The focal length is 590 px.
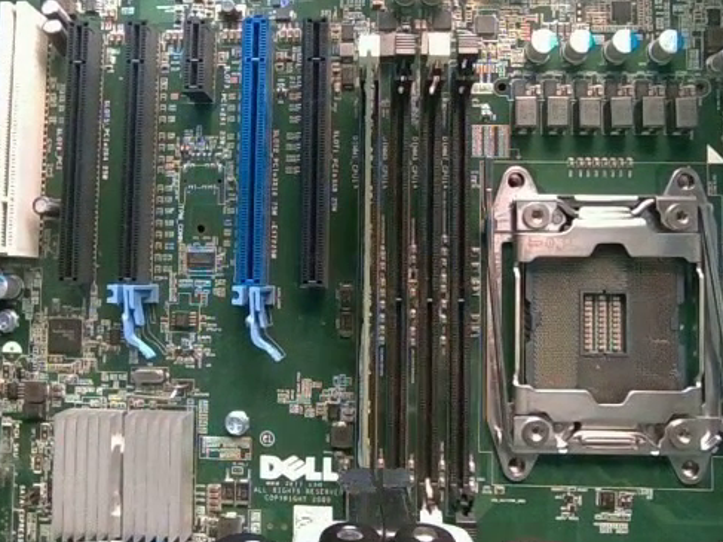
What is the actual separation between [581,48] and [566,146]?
32mm

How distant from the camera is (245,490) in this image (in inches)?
7.76

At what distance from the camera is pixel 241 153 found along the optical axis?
19.5cm

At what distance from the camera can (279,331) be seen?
7.86 inches

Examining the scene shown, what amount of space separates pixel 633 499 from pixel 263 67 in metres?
0.189

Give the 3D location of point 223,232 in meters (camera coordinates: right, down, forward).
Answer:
(-0.048, -0.013, 0.202)

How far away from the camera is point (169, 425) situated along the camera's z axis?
0.192 meters

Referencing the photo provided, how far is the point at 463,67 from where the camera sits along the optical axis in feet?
0.618

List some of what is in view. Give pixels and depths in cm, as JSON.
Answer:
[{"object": "empty CPU socket", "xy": [609, 322], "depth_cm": 19.5}]

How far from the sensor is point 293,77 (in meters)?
0.203

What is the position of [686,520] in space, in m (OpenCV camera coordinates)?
(0.107, 0.082, 0.194)

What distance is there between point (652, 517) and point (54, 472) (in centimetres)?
19.7

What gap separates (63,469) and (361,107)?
157 mm

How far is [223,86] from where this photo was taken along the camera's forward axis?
204mm

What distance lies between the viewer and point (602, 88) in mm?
198
